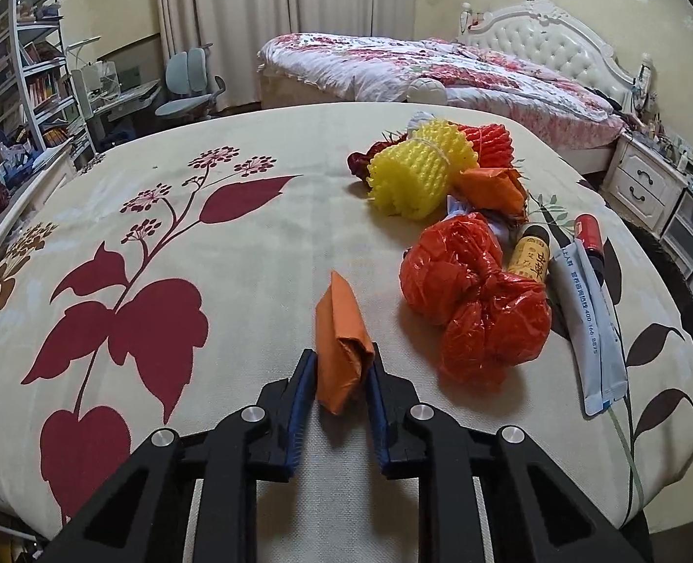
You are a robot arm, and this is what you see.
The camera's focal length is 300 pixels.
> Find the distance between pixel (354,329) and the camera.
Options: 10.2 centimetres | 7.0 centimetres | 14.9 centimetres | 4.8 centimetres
10.2 centimetres
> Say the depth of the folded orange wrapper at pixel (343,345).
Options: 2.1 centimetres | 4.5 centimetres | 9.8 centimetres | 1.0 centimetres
9.8 centimetres
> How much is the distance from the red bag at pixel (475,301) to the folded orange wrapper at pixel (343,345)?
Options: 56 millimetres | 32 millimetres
56 millimetres
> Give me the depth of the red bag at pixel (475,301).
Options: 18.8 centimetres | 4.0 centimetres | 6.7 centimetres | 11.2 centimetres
11.2 centimetres
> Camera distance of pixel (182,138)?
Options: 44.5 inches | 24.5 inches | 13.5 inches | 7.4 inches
13.5 inches
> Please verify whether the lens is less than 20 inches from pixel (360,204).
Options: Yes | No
Yes
